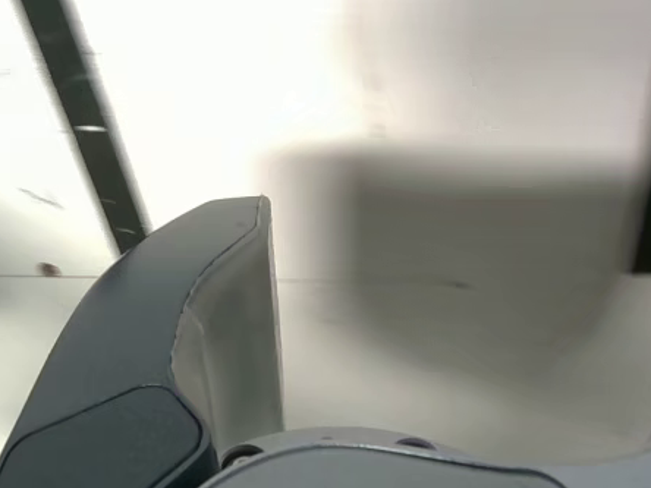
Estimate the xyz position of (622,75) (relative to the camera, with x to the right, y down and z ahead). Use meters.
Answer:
(0.080, -0.046, 0.166)

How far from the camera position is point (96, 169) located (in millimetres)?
211

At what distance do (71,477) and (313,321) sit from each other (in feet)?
0.579

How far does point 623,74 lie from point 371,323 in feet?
0.393

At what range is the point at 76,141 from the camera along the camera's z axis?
20.5cm

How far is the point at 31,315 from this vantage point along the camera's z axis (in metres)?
0.267

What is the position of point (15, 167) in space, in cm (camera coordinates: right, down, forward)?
(-12.4, -3.1, 21.7)

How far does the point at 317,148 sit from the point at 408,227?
42 mm

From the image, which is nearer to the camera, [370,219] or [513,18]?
[513,18]

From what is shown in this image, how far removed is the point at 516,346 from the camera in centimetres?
22.6

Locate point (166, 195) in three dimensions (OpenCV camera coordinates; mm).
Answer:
(-60, -18, 213)

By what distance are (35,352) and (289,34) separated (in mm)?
214

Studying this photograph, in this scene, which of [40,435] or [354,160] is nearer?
[40,435]

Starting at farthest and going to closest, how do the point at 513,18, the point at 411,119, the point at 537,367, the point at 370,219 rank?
the point at 537,367, the point at 370,219, the point at 411,119, the point at 513,18

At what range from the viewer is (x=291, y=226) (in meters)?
0.211

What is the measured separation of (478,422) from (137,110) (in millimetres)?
190

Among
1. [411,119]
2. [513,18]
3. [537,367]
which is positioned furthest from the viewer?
[537,367]

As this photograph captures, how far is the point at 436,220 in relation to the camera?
0.200 metres

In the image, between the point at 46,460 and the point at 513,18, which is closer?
the point at 46,460

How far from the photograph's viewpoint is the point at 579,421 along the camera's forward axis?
24.2 cm

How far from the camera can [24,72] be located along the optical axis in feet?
0.632

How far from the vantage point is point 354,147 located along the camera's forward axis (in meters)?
0.190
